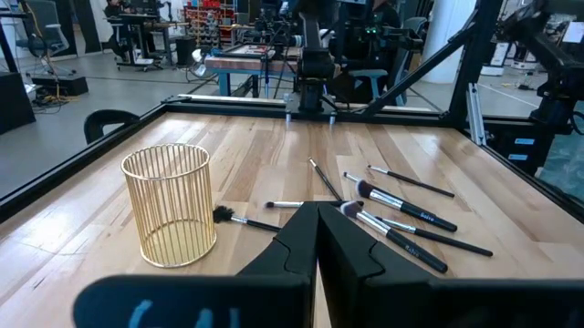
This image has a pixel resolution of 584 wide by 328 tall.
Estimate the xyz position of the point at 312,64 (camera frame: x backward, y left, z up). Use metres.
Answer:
(-0.663, -0.041, 0.232)

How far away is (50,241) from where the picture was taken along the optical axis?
0.310 meters

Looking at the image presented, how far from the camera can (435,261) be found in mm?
306

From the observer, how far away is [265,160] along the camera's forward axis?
0.515 m

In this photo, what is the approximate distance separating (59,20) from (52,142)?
2600 mm

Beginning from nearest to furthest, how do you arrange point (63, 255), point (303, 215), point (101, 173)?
point (303, 215) < point (63, 255) < point (101, 173)

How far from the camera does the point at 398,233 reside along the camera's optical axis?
0.339 metres

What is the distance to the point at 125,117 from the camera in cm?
59.2

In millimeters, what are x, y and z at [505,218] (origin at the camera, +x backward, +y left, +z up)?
(-391, -281, -68)

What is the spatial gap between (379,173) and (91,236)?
1.335 ft

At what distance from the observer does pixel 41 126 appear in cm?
260.5

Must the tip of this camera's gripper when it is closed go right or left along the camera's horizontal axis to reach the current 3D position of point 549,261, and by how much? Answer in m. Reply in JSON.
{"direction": "right", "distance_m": 0.270}

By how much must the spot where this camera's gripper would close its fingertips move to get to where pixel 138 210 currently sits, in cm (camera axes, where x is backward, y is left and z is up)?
(-16.0, 15.3, -2.1)

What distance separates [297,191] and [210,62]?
136.4 centimetres

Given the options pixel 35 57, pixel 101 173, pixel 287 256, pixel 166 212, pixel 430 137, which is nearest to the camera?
pixel 287 256

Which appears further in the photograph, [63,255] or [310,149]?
[310,149]

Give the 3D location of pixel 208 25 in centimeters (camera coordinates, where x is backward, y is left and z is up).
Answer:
(-446.9, 130.2, 215.2)

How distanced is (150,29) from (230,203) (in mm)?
5015

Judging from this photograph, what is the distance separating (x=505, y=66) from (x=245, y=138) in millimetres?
5013

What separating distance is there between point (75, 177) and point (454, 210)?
0.543 m

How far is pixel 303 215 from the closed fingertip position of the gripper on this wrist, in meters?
0.020

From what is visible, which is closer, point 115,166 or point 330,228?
point 330,228

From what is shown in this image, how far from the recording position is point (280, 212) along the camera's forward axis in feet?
1.248

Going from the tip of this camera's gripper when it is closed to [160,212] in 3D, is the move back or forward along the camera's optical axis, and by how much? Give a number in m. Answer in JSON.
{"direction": "forward", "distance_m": 0.155}

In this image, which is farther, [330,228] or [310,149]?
[310,149]

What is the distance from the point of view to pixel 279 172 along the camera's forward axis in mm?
479

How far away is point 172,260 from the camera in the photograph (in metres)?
0.291
